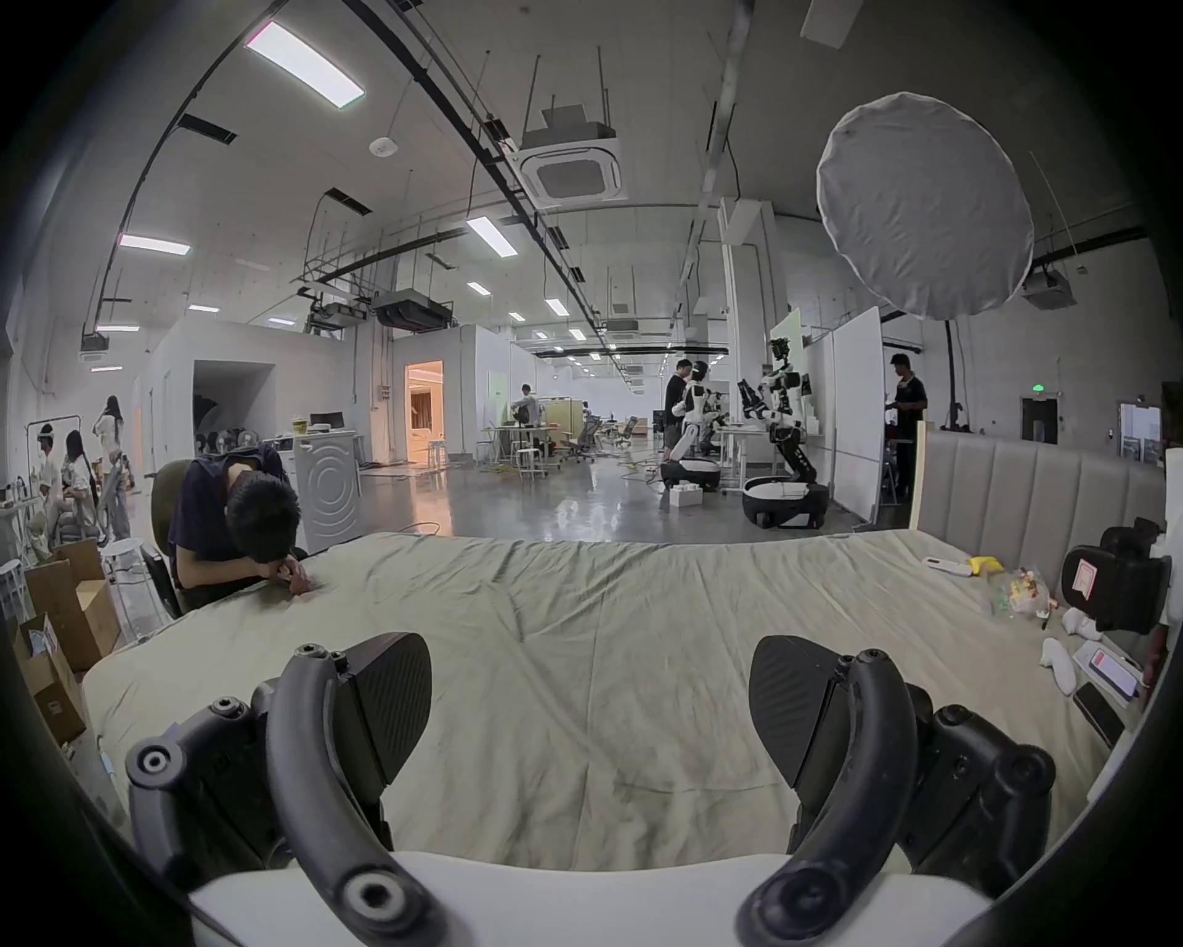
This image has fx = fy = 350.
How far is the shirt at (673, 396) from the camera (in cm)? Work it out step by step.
Actual size ≈ 63.1 cm
Opposite edges: (669, 423), (678, 375)
Size in the image = √((678 − 669)² + (423 − 375)²) = 49 px
Depth = focal length × actual size ÷ size in the image = 350 × 63.1 ÷ 49 = 450.7 cm
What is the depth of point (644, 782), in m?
0.266
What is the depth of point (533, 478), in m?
5.295
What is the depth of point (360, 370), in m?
6.222
